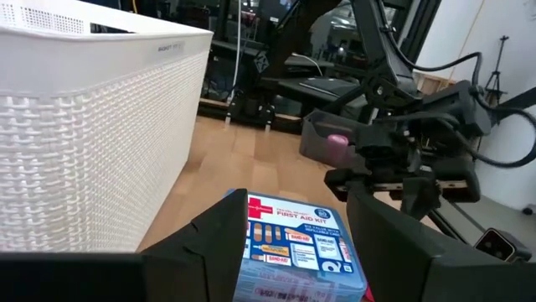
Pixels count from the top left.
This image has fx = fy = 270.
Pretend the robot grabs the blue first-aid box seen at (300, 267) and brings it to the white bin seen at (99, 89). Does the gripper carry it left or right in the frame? left
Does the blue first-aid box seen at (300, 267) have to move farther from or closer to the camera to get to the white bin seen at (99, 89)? closer
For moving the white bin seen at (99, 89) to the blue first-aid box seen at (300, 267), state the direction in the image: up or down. down
